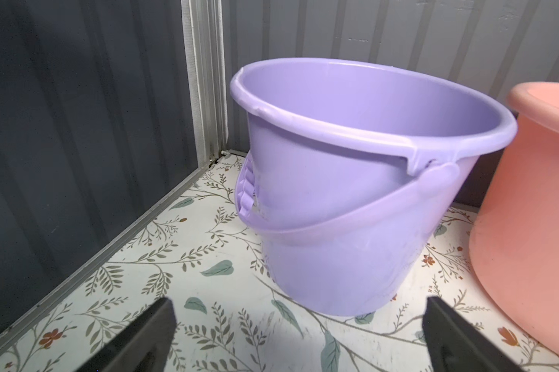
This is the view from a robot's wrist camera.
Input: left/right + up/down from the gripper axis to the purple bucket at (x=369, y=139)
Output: right by 1.3 in, then up by 1.7 in
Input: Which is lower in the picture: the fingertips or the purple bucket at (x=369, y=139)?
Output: the fingertips
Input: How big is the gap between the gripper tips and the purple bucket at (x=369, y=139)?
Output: 2.9 in
